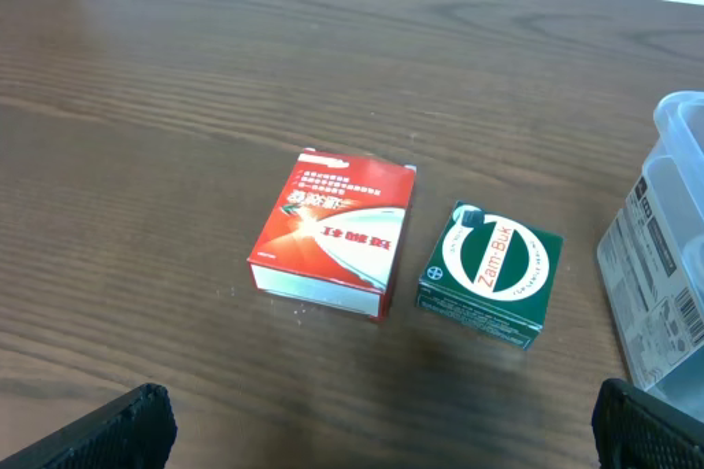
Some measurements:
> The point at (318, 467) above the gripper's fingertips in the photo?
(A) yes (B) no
B
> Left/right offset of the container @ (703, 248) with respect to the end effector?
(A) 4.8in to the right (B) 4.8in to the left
A
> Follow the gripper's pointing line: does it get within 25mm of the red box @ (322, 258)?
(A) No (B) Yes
A
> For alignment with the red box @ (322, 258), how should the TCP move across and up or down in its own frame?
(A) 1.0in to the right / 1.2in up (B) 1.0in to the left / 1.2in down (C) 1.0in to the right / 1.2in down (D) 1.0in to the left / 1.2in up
B
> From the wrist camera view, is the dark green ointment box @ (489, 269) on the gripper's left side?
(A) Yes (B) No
B
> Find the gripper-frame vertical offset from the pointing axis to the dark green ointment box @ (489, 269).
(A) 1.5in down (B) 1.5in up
A
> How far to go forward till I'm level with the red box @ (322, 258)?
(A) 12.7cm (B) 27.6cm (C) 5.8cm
A
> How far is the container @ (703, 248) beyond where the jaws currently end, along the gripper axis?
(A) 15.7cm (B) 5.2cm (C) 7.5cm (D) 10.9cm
C
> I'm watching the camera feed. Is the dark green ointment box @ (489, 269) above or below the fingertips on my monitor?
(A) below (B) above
B
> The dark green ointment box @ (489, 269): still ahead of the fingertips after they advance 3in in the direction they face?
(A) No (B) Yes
B
